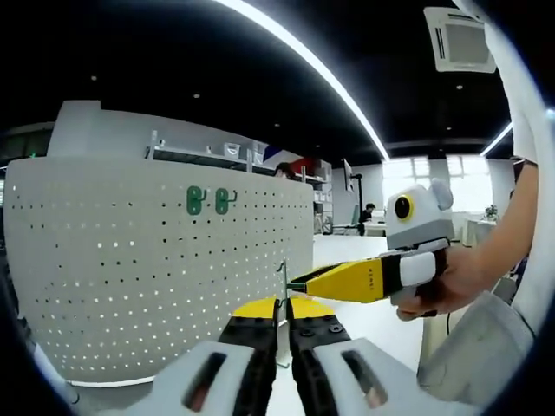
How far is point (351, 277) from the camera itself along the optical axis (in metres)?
0.104

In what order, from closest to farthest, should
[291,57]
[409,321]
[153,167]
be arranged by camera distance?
[153,167] → [409,321] → [291,57]

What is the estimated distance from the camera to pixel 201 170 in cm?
27.0

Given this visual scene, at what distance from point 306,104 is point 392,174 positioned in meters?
3.772

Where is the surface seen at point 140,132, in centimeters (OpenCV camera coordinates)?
(-203.7, -116.3, 190.6)

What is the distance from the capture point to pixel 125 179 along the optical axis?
177 mm

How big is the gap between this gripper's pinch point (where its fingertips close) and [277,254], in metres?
0.289

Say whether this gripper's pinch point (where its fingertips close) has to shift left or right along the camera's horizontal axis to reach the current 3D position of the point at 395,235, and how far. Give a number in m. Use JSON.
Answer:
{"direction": "right", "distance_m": 0.128}

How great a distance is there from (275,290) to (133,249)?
31.6 cm

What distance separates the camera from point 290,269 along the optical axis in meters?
0.443

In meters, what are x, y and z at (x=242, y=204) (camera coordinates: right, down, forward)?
(-0.071, -0.013, 0.335)

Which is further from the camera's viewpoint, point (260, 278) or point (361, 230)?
point (361, 230)

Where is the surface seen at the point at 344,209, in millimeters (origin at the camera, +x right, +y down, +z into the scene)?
(1908, -77, 5238)

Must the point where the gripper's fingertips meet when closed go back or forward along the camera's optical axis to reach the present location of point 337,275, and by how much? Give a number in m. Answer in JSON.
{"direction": "back", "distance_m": 0.018}

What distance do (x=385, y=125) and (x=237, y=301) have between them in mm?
4330

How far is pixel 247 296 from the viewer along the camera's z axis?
0.339m

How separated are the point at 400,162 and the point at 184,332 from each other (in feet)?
20.375

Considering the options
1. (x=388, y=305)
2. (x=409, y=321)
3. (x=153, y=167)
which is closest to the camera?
(x=153, y=167)

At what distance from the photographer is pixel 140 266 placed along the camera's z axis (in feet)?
0.628

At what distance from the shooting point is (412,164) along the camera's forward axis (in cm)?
450.2

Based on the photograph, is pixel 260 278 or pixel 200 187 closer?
pixel 200 187

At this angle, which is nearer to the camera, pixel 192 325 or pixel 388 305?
pixel 192 325

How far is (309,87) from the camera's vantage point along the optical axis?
88.89 inches

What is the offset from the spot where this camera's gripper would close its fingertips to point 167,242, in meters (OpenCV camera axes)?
(-0.161, -0.006, 0.104)

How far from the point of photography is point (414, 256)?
9.9 centimetres

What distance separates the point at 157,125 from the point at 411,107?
446.1 cm

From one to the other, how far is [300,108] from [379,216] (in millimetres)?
2730
